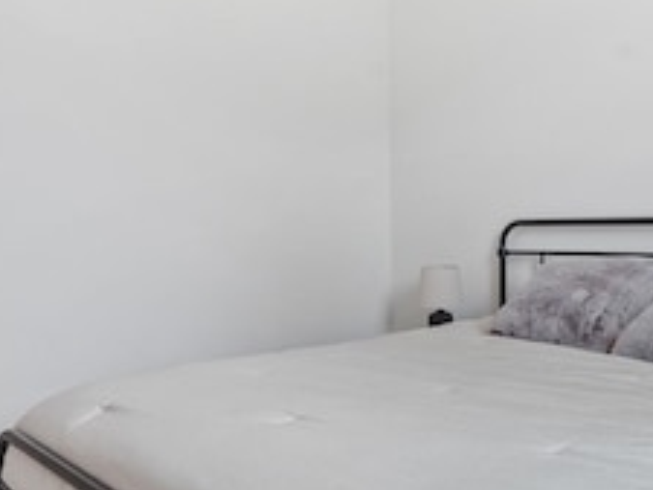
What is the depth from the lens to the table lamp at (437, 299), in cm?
336.5
